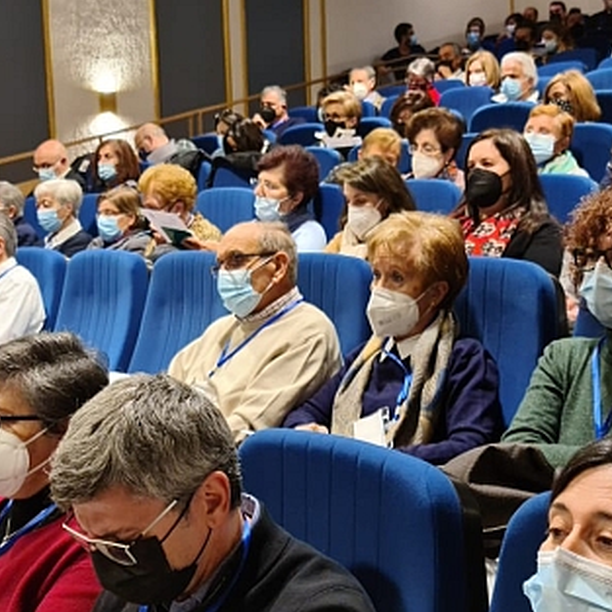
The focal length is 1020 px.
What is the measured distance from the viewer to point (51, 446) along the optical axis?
1498 mm

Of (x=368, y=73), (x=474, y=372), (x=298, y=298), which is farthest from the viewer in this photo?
(x=368, y=73)

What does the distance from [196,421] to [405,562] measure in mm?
310

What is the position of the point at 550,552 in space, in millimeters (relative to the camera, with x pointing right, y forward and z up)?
(224, 935, -226)

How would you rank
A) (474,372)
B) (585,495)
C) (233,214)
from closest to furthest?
(585,495) < (474,372) < (233,214)

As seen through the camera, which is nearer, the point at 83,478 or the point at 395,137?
the point at 83,478

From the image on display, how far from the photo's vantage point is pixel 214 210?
4206 millimetres

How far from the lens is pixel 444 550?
1192 millimetres

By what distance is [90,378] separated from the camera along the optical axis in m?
1.57

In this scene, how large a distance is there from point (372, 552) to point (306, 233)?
225 cm

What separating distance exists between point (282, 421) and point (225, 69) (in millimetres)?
7837

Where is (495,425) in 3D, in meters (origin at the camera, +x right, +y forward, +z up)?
(0.36, 1.92, -0.22)

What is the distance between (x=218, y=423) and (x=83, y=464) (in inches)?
6.2

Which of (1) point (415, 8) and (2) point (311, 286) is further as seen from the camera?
(1) point (415, 8)

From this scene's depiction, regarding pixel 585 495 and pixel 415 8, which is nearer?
pixel 585 495

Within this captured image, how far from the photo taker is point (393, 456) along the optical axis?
4.16ft

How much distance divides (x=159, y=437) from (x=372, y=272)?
4.06 feet

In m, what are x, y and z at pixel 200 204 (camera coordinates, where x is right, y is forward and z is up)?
(-0.44, 4.29, 0.43)

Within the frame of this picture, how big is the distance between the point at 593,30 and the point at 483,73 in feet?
11.3

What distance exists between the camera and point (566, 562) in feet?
2.99

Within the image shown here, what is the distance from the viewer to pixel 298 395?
7.21 feet

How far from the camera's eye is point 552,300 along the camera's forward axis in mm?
2052

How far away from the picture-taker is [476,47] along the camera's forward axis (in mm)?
9515
